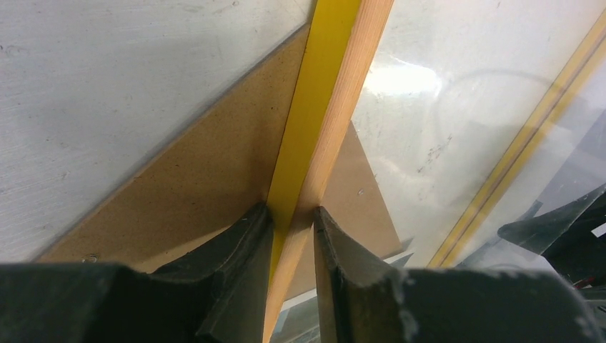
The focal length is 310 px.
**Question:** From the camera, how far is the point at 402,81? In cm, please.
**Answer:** approx. 16.5 cm

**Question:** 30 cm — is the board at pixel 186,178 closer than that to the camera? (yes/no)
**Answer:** yes

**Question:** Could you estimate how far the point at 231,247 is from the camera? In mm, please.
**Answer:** approx. 91 mm

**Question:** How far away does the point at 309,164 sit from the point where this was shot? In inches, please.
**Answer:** approx. 5.0 in

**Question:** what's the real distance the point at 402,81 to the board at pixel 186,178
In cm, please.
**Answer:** approx. 12.0 cm

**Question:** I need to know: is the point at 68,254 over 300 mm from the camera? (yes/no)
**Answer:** no

